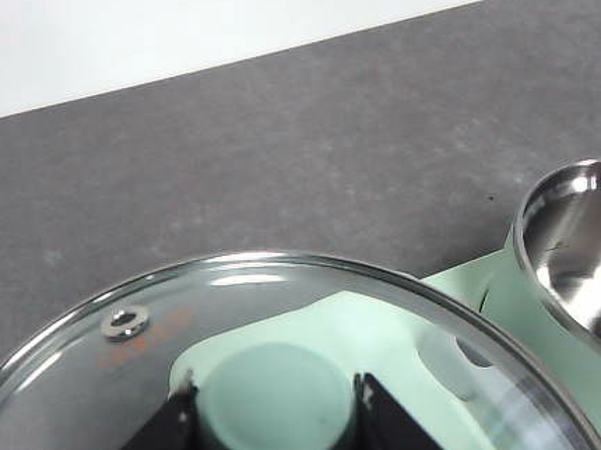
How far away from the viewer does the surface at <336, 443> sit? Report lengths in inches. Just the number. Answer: 4.1
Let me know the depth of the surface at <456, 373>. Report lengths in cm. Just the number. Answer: 17.4
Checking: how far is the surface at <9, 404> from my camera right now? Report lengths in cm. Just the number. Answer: 15.7
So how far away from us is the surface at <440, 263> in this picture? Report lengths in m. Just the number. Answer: 0.516
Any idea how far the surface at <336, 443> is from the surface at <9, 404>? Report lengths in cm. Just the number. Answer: 9.6
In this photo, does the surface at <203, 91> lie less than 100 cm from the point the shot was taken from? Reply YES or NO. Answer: YES
